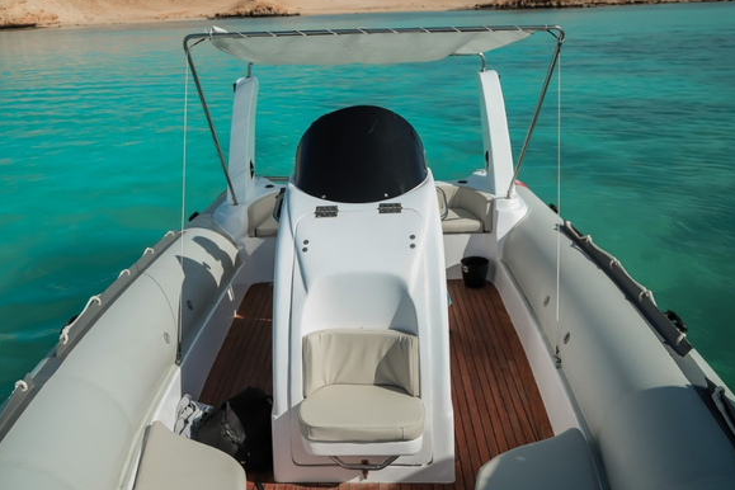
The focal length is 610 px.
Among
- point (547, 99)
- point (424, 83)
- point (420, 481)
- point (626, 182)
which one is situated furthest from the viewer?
point (424, 83)

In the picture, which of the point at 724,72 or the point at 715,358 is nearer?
the point at 715,358

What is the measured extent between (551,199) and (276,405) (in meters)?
7.46

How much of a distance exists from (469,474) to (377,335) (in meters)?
0.77

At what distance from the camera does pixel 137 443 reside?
7.66ft

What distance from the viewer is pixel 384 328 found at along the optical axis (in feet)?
8.31

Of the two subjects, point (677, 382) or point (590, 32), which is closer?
point (677, 382)

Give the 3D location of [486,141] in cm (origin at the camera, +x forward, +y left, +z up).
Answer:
(453, -86, 75)

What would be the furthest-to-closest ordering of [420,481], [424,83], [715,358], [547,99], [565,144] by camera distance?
[424,83]
[547,99]
[565,144]
[715,358]
[420,481]

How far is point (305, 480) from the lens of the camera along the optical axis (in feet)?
8.22

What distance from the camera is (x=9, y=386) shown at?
4615 millimetres

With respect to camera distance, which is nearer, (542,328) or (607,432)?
(607,432)

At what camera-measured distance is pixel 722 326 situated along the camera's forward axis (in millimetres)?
5724

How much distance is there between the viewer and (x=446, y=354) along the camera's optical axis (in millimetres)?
2455

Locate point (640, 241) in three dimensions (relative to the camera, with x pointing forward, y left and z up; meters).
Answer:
(7.53, -3.24, 0.03)

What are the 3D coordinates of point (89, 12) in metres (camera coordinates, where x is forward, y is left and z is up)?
(65.91, 30.63, 25.63)

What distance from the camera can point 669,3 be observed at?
63.2 meters

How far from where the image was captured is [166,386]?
2692 mm

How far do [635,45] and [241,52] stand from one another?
82.1 feet

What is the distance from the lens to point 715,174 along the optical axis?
9.91 meters

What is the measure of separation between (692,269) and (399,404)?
5.65 m

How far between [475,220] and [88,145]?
387 inches

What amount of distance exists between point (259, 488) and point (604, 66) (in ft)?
65.8
